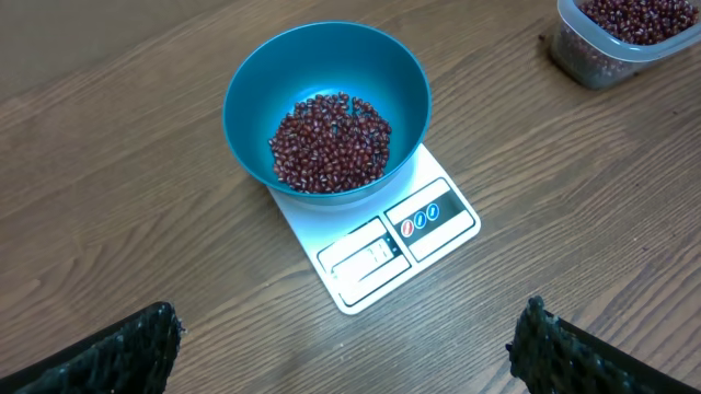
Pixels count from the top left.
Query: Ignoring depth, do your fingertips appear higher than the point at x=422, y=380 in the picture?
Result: yes
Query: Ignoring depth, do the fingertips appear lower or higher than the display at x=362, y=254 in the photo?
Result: lower
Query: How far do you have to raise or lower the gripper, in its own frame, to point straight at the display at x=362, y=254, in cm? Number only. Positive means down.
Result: 11.5
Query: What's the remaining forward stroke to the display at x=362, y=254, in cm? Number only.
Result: 19.5
